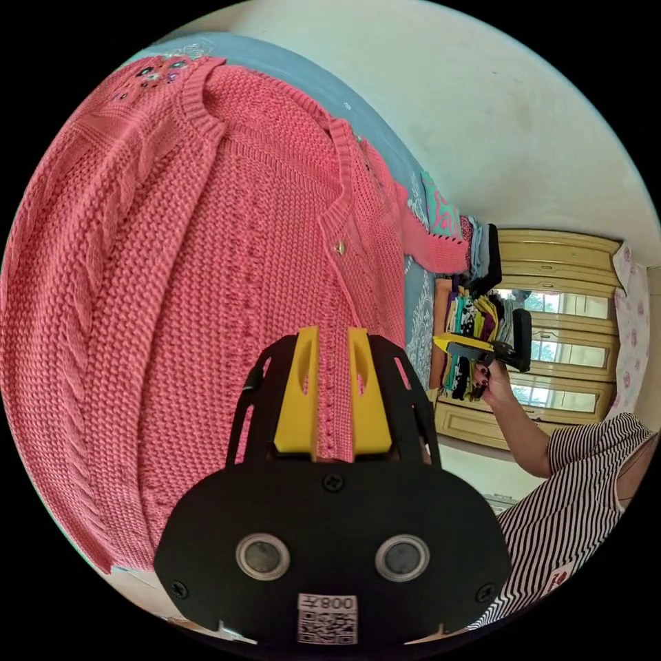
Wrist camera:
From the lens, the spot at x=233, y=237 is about 18.1cm away.
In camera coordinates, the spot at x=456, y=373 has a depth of 72.2cm.
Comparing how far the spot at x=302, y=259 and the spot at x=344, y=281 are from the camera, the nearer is the spot at x=302, y=259.
